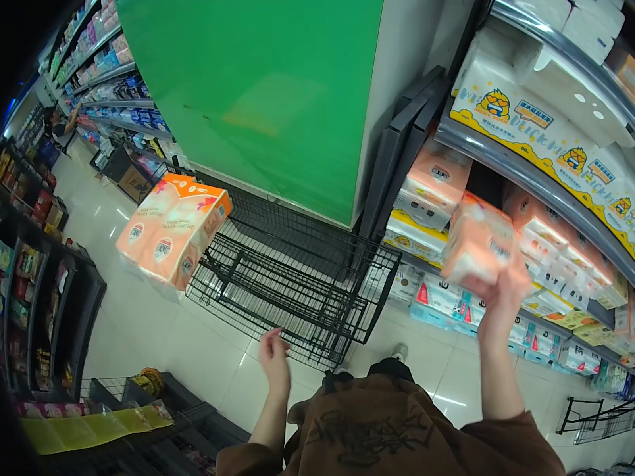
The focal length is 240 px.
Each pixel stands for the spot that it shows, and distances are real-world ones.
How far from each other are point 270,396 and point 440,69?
1029mm

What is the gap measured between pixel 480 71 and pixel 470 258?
0.33 metres

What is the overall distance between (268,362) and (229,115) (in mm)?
976

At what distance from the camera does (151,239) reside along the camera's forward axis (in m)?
0.58

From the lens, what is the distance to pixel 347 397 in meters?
0.43

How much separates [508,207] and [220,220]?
2.961 feet

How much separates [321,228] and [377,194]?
269 millimetres

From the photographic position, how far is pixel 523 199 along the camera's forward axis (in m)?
0.50

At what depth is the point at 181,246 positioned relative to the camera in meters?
0.57

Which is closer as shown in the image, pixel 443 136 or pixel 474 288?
pixel 474 288

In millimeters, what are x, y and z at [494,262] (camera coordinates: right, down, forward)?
(282, 35, 316)

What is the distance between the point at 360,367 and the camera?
1344 mm

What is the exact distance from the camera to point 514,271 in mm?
305

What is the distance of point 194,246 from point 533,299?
126.0cm

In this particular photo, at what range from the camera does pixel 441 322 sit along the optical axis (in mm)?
1209

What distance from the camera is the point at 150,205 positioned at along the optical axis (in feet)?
2.18

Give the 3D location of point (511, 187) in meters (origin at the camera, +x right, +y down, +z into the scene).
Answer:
(0.623, -0.182, 0.601)

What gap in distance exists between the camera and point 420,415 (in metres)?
0.28

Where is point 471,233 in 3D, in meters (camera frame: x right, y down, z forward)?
(0.269, -0.013, 0.368)
